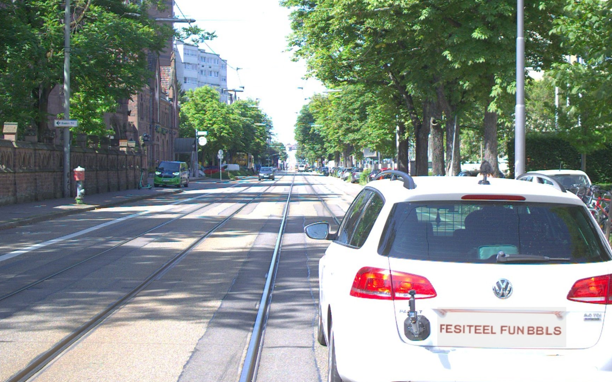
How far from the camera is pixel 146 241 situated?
24009mm

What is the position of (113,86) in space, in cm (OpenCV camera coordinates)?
(-949, -514, 5928)

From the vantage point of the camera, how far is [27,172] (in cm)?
4246

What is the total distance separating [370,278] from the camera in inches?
249

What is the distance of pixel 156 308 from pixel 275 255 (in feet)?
24.2

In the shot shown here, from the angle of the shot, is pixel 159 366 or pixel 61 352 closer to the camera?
pixel 159 366

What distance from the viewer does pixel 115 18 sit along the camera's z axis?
5781 centimetres

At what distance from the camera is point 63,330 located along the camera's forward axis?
11343 millimetres

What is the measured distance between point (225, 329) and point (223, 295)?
276 centimetres

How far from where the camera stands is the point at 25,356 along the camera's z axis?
31.3ft

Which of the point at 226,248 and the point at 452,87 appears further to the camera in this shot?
the point at 452,87

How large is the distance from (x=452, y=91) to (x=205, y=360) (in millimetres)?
37277

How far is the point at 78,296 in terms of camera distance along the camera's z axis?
1415 centimetres

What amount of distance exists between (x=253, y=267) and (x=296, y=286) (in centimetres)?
289

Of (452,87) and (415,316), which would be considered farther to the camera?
(452,87)

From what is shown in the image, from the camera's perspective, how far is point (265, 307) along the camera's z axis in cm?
1296

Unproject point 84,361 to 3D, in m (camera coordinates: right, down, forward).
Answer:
(-1.75, 1.34, 9.50)

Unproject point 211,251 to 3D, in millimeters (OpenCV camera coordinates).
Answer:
(-1624, 1039, 20681)

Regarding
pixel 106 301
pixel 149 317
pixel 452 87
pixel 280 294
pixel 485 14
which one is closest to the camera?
pixel 149 317

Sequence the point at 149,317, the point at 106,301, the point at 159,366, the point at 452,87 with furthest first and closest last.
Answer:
the point at 452,87, the point at 106,301, the point at 149,317, the point at 159,366

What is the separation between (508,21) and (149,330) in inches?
999

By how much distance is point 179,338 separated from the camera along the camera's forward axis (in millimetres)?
10743

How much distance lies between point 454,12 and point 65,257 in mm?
21507
